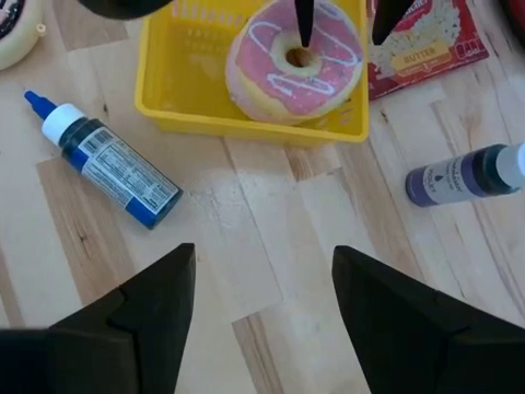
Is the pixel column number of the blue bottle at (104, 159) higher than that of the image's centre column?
no
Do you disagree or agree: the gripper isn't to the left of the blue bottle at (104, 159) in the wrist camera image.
agree
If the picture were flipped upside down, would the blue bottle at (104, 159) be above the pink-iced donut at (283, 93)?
yes
